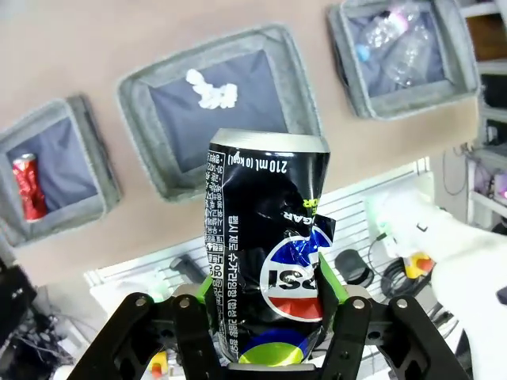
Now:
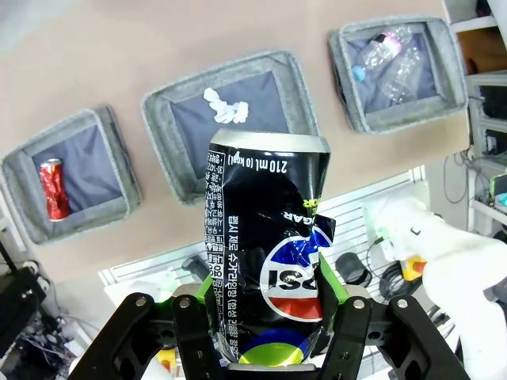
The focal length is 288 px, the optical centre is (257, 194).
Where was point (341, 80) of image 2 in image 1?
[343, 60]
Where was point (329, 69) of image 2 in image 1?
[329, 47]
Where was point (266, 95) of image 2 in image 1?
[258, 77]
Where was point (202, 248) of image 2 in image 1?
[191, 247]
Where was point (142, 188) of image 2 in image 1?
[120, 183]
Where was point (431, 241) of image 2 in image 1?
[439, 238]
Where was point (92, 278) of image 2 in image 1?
[83, 275]
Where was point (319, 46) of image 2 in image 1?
[317, 21]
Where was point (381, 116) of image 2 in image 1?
[386, 101]
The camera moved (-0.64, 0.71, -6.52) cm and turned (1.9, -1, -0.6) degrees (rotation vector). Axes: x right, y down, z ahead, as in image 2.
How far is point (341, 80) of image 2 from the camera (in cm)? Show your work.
In image 1: (343, 60)
Lens distortion: too large to triangulate
Depth: about 51.3 cm
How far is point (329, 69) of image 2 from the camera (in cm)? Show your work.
In image 1: (329, 47)
Lens distortion: too large to triangulate
Depth: about 53.7 cm
